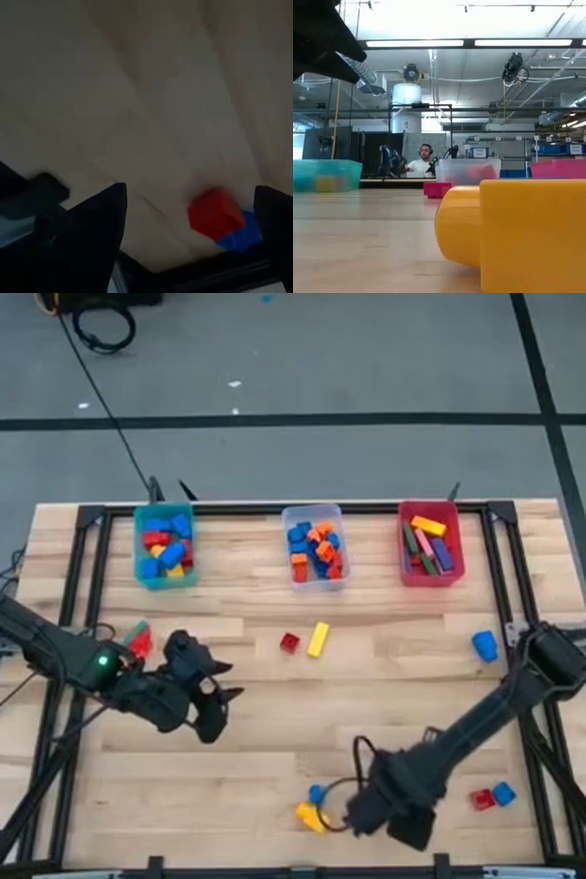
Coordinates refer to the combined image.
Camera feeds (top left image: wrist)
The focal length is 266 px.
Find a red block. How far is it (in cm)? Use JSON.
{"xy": [213, 212], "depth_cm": 20.2}
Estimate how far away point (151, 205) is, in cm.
22.1
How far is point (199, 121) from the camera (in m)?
0.17
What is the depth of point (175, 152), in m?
0.18
